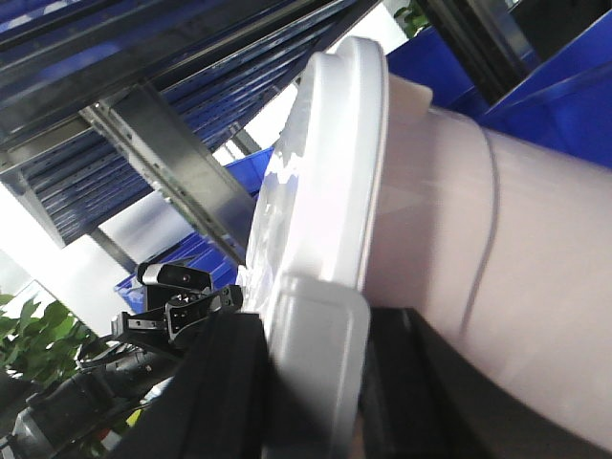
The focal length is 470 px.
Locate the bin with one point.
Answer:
(507, 249)

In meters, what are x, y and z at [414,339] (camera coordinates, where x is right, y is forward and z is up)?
(0.022, 0.095, -0.025)

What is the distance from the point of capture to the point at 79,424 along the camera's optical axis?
0.433 m

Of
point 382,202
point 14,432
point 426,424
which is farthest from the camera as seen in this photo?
point 14,432

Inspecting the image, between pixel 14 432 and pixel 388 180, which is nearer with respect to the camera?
pixel 388 180

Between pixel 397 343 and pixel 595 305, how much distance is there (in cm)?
6.0

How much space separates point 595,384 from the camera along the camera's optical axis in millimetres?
118

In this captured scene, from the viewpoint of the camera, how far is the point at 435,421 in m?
0.076

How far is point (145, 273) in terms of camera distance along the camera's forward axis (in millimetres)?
470

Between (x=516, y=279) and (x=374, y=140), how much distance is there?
0.051 m

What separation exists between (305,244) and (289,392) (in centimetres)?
2.9

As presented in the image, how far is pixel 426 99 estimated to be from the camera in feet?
0.423

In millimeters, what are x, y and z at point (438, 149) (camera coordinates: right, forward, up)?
(36, 126, 17)

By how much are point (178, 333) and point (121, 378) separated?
0.093 metres

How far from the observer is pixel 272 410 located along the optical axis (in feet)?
0.302

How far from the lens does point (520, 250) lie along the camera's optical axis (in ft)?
0.396

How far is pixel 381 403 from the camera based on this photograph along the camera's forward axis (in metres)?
0.081

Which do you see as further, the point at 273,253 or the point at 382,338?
the point at 273,253
